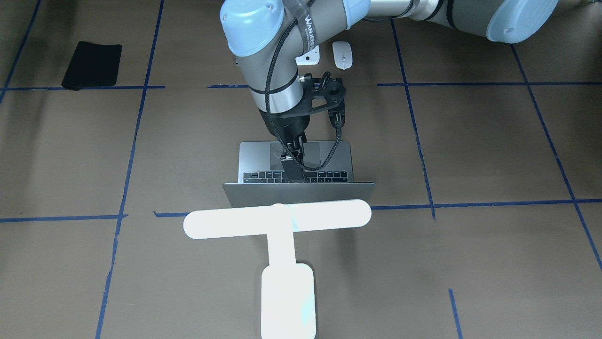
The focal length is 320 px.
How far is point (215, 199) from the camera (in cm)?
84.2
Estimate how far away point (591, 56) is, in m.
1.11
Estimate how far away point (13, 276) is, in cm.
74.9
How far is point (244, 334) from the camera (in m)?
0.72
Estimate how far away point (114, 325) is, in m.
0.71
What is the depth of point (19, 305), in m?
0.72
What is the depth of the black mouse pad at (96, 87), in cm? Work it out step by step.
Opposite edges: (76, 90), (115, 84)
Physical span ≈ 11.4 cm
Span in the image = sqrt((115 - 76)^2 + (90 - 84)^2) = 39 px
Depth = focal length * physical span / span in the image = 320 * 11.4 / 39 = 93.5 cm
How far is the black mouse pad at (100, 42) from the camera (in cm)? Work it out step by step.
Opposite edges: (79, 41), (121, 44)
Physical span ≈ 12.5 cm
Span in the image = sqrt((121 - 79)^2 + (44 - 41)^2) = 42 px
Depth = focal length * physical span / span in the image = 320 * 12.5 / 42 = 95.2 cm
